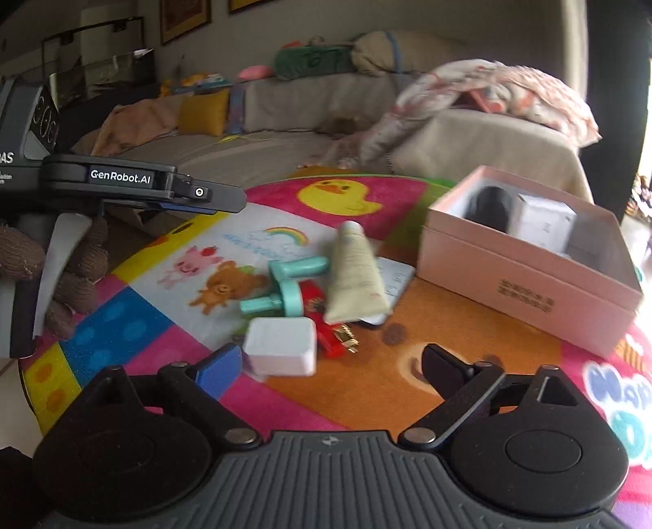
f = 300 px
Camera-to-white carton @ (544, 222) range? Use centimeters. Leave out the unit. 25.1
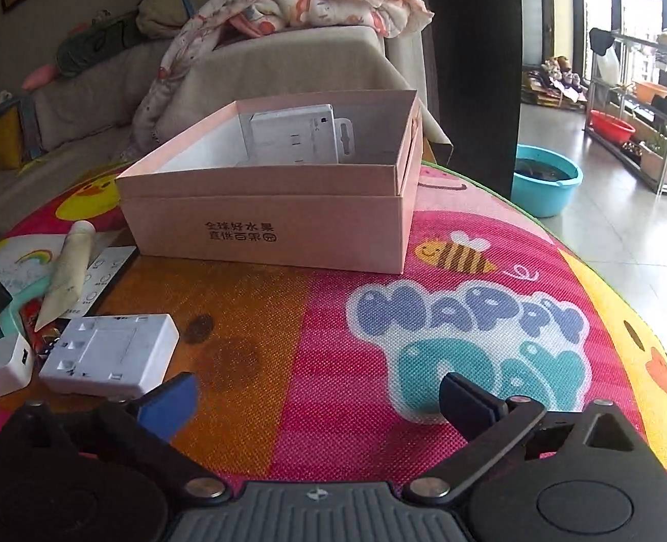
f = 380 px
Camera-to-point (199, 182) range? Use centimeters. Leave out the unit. 21.6
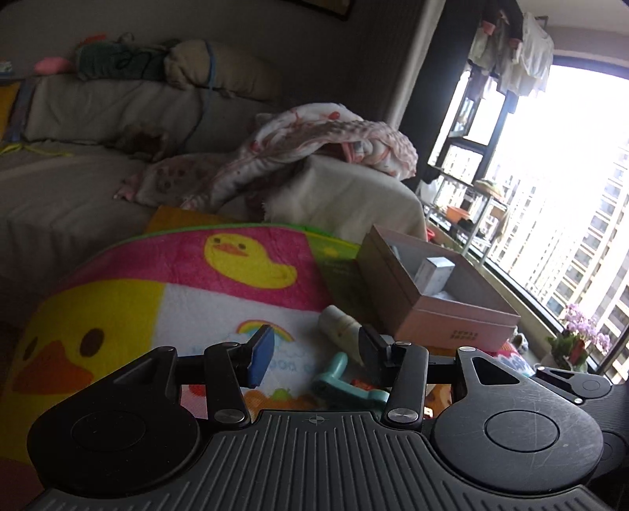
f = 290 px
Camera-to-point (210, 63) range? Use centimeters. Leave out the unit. 81.2
